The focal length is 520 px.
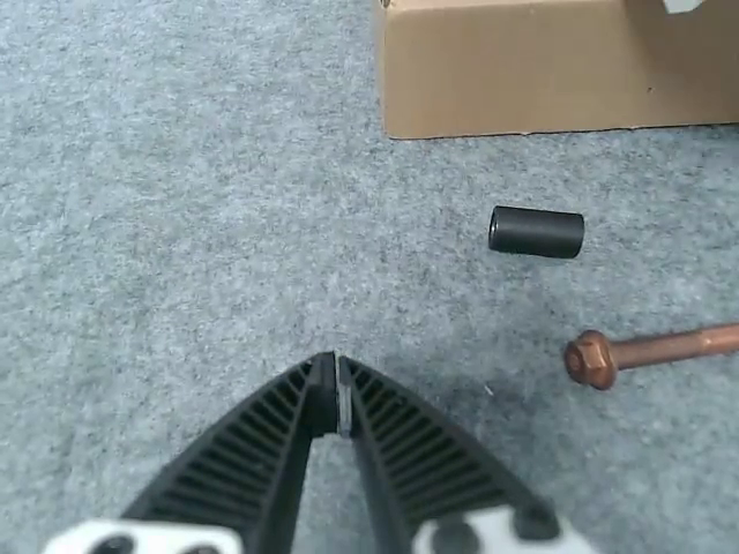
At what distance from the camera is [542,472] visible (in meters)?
0.173

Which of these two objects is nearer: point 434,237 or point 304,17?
point 434,237

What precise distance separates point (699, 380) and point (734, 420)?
17 mm

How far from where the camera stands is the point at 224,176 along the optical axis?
9.69 inches

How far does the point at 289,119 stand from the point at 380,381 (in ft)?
0.614

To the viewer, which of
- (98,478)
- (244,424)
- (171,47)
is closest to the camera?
(244,424)

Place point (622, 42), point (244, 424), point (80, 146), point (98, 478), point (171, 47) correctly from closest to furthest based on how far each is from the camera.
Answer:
point (244, 424) → point (98, 478) → point (622, 42) → point (80, 146) → point (171, 47)

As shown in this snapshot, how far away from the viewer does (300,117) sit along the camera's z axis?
0.266 m

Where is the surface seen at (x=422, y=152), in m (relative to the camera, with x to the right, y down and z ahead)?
(0.026, -0.060, 0.250)

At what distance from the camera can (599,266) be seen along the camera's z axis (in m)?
0.213

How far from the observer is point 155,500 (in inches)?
3.18

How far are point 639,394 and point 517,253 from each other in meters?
0.068

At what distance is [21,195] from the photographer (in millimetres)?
244

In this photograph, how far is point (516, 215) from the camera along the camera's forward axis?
0.686 ft

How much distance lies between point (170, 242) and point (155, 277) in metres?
0.018

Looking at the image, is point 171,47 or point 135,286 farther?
point 171,47

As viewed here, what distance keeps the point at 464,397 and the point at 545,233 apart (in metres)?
0.072

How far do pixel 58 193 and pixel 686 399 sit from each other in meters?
0.275

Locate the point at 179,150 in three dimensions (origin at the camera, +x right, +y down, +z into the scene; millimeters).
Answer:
(-92, -62, 256)

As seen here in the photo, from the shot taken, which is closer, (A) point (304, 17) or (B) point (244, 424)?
(B) point (244, 424)

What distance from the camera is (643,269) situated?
212mm

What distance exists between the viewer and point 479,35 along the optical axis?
21.1 centimetres

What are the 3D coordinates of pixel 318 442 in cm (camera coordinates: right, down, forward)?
(-1.7, 5.7, 18.0)
